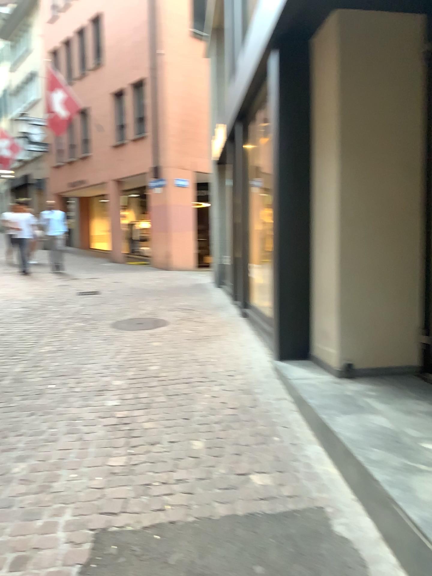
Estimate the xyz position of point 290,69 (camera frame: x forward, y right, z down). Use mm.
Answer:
(3895, 616, -1737)

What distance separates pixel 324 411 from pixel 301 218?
1768 mm

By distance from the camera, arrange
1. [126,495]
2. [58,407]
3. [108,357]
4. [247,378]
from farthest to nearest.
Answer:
[108,357] → [247,378] → [58,407] → [126,495]

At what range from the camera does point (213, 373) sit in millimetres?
3924

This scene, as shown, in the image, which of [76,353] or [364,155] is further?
[76,353]

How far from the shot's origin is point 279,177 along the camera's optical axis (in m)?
3.96

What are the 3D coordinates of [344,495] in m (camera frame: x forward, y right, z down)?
(2.18, 0.59, 0.98)

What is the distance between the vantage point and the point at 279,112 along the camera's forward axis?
3.97m

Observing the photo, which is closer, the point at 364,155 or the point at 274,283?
the point at 364,155

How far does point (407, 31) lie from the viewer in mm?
3385

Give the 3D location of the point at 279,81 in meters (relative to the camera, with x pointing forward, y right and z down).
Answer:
(3.94, 0.53, -1.66)

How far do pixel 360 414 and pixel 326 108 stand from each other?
221cm

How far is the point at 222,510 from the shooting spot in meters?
2.11

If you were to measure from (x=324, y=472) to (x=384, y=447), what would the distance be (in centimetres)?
34

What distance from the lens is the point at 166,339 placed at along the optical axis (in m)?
4.97

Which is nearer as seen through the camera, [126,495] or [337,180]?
[126,495]

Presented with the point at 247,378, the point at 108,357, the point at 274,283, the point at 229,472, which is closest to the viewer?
the point at 229,472

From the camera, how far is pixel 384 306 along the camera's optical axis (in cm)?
350

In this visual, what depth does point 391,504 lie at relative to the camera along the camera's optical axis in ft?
5.94

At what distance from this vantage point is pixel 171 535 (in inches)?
77.0

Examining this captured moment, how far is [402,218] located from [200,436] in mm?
2119

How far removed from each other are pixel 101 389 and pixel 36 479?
126cm

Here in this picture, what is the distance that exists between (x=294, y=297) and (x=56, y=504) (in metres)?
2.46
